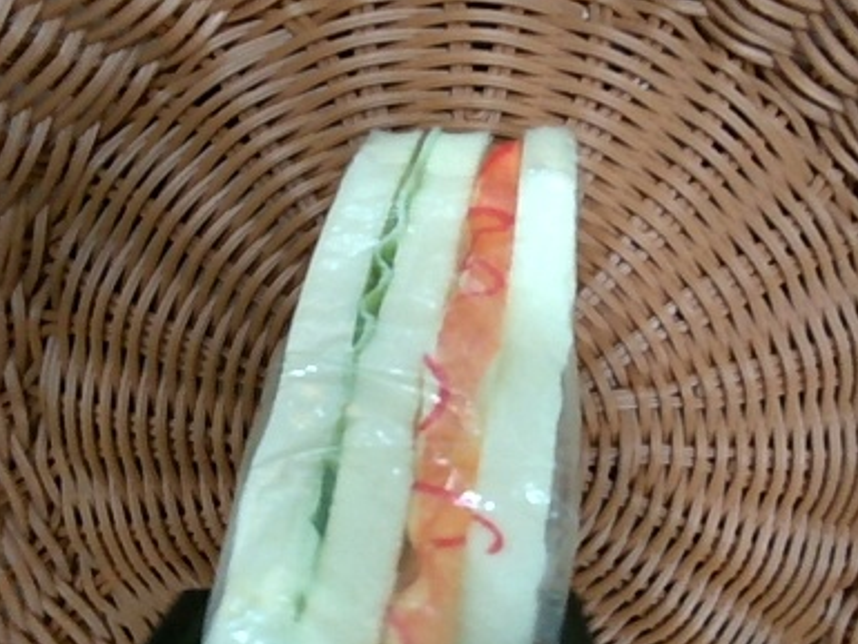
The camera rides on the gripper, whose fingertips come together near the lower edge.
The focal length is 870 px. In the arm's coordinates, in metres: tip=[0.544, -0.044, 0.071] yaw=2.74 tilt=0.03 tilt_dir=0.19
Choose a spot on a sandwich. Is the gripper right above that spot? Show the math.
Sandwich: pixel (411, 542)
Spot straight below the gripper: (385, 629)
Offset right in the image: about 0.008 m
Offset up in the image: about 0.028 m
Image right, in the arm's axes = (cos(yaw), sin(yaw)) = (cos(2.74), sin(2.74)) = (-0.920, 0.391)
Image up, in the arm's axes = (-sin(yaw), cos(yaw)) = (-0.391, -0.920)
Move = offset right * image right + offset up * image up = 0.008 * (-0.920, 0.391) + 0.028 * (-0.391, -0.920) = (-0.018, -0.023) m
Goal = tip + move = (0.544, -0.044) + (-0.018, -0.023) = (0.526, -0.067) m
Distance to move = sqrt((-0.018)^2 + (-0.023)^2) = 0.029 m
Lined up (within 0.02 m)? 0.029 >= 0.02, so no
